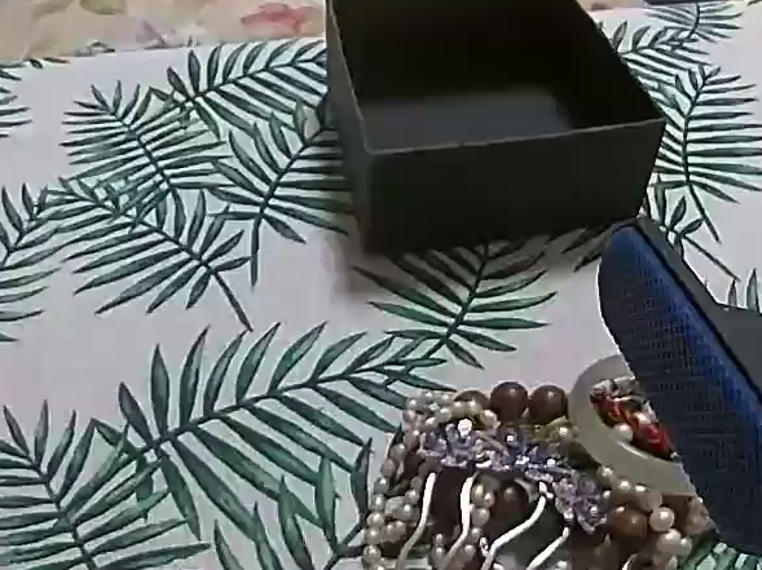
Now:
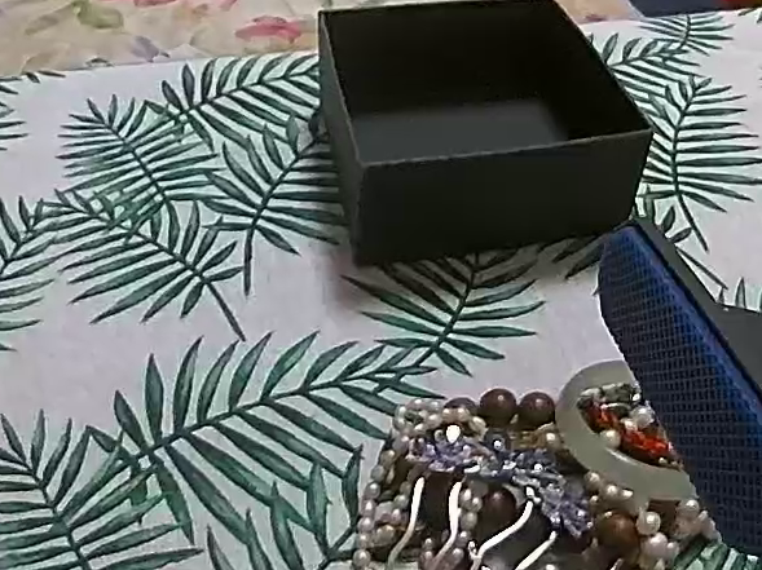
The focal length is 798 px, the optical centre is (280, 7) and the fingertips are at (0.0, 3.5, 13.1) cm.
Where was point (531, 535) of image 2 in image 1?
[543, 531]
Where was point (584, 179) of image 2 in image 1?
[595, 167]
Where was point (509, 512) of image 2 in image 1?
[521, 508]
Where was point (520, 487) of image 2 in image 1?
[533, 483]
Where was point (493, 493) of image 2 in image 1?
[505, 488]
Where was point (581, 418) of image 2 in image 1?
[594, 411]
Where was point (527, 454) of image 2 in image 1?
[539, 448]
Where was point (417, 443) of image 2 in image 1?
[428, 437]
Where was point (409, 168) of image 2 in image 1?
[419, 156]
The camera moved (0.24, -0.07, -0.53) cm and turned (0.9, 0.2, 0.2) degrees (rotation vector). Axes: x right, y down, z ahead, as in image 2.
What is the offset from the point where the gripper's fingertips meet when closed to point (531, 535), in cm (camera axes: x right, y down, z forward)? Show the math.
Same point in image 1: (543, 531)
Lens distortion: too large to triangulate
Depth ≈ 19.6 cm
Right of the camera ≈ 7.7 cm
Down from the camera ≈ 16.2 cm
From the fingertips = (right, down, depth) - fingertips = (7.7, 16.2, 19.6) - (0.0, 3.5, 13.1) = (7.7, 12.7, 6.5) cm
Would the fingertips close on that exact spot? no
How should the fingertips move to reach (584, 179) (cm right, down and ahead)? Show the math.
Same point in image 1: (595, 167)
Lens distortion: too large to triangulate
Depth ≈ 30.9 cm
Right of the camera ≈ 12.6 cm
Down from the camera ≈ 7.1 cm
From the fingertips = (right, down, depth) - fingertips = (12.6, 7.1, 30.9) - (0.0, 3.5, 13.1) = (12.6, 3.6, 17.8) cm
Would the fingertips close on that exact spot? no
